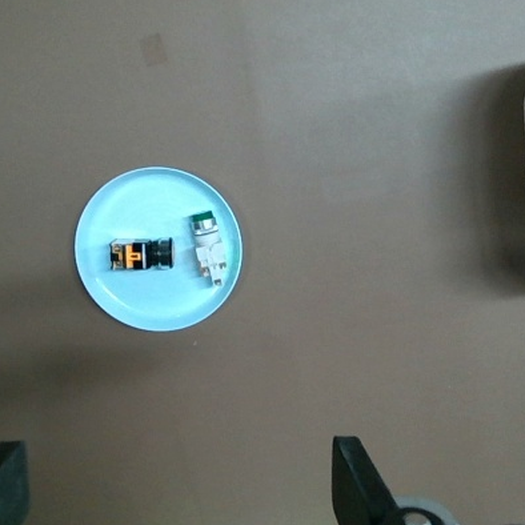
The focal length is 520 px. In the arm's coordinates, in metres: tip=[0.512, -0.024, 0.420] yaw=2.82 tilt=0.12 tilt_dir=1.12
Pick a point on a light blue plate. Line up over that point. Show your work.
Light blue plate: at (151, 203)
Where the gripper would land: (212, 234)
Offset right in the image ≈ -0.067 m
Offset up in the image ≈ 0.031 m
Image right, in the arm's axes = (cos(yaw), sin(yaw)) = (cos(2.82), sin(2.82)) = (-0.949, 0.316)
Image up, in the arm's axes = (-sin(yaw), cos(yaw)) = (-0.316, -0.949)
Move = offset right × image right + offset up × image up = -0.067 × (-0.949, 0.316) + 0.031 × (-0.316, -0.949) = (0.054, -0.051) m
Target = tip + move = (0.512, -0.024) + (0.054, -0.051) = (0.566, -0.075) m
Distance to move = √(0.054² + (-0.051)²) = 0.074 m
Already lined up (within 0.02 m)? 0.074 ≥ 0.02, so no
